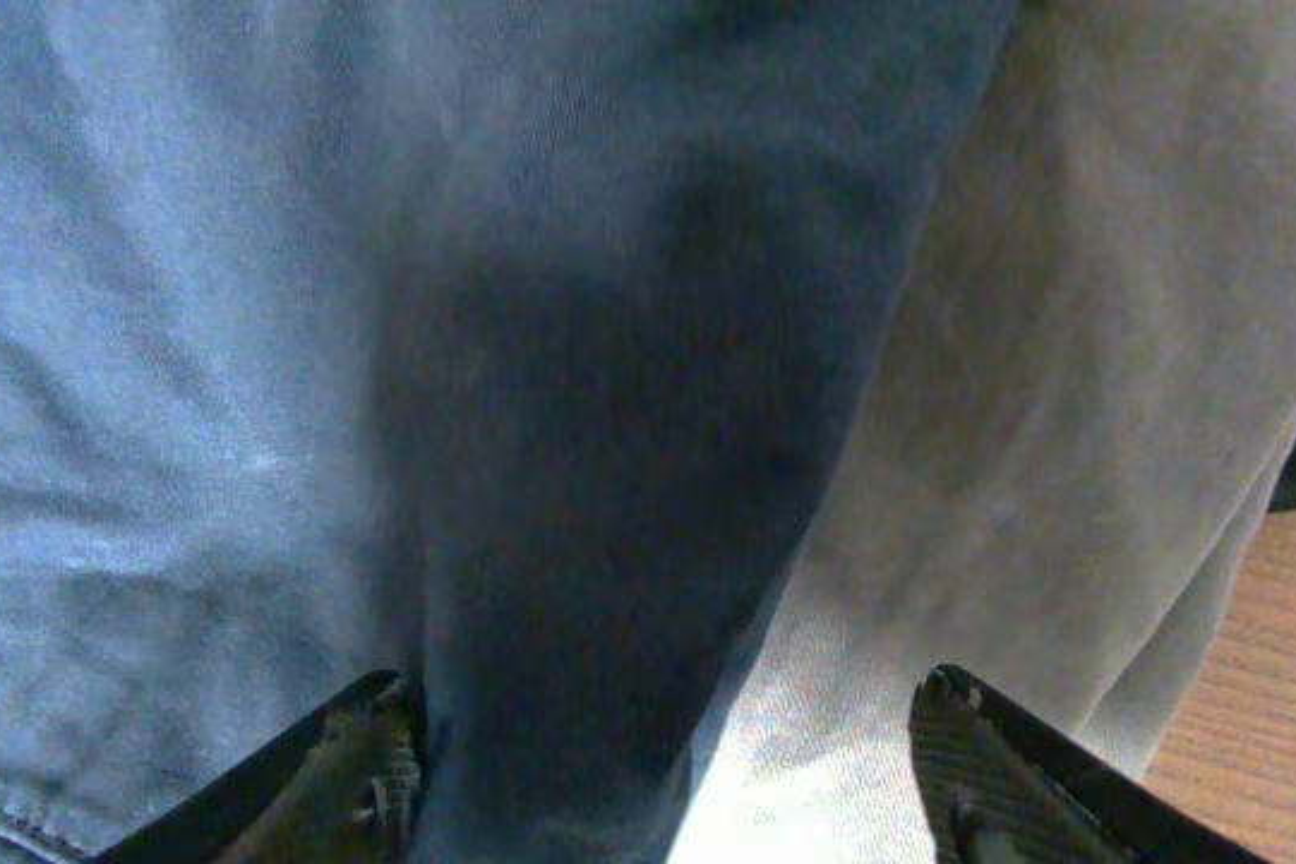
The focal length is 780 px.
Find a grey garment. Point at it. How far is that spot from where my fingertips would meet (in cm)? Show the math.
Where the fingertips would meet: at (659, 709), depth ≈ 9.5 cm
Grey garment: at (1179, 183), depth ≈ 10.0 cm
Forward = object depth − fingertip depth = 10.0 − 9.5 = 0.5 cm
Right of the fingertips ≈ 6.7 cm
Down from the fingertips ≈ -6.6 cm
Distance = √(forward² + right² + down²) = √(0.5² + 6.7² + (-6.6)²) = 9.4 cm
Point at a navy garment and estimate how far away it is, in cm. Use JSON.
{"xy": [402, 284], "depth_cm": 10.0}
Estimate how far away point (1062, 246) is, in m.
0.100
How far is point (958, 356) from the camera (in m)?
0.105
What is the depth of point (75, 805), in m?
0.110
